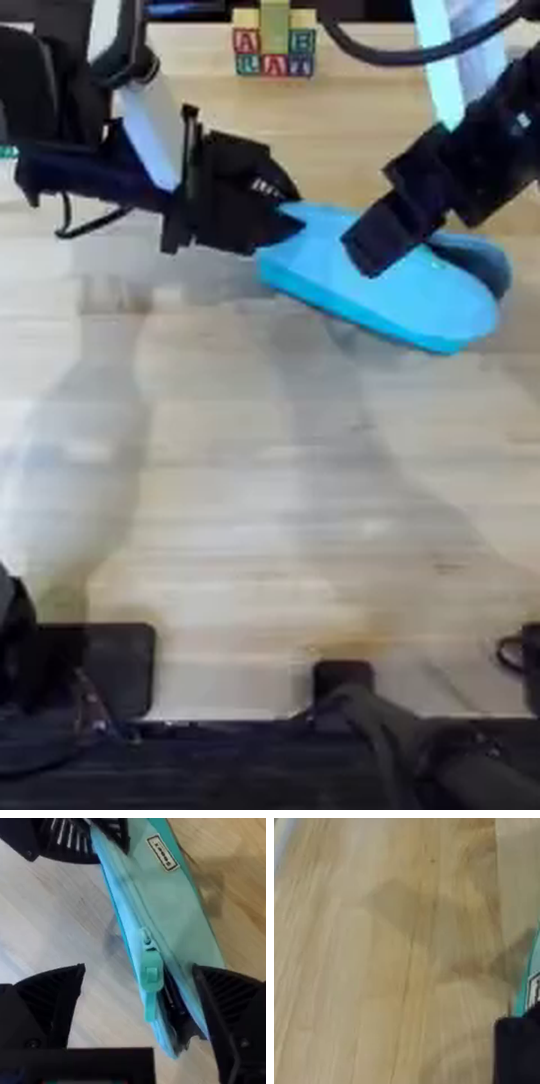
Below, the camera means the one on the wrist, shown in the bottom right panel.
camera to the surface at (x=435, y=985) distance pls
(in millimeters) roughly 307 millimeters
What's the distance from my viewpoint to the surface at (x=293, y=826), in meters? roughly 0.439 meters
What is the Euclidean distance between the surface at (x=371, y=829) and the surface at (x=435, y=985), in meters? roughly 0.172 meters
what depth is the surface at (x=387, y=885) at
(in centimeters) roughly 37.1 centimeters
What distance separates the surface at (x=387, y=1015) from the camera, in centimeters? roughly 30.1 centimeters
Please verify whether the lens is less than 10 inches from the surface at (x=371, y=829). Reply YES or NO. NO
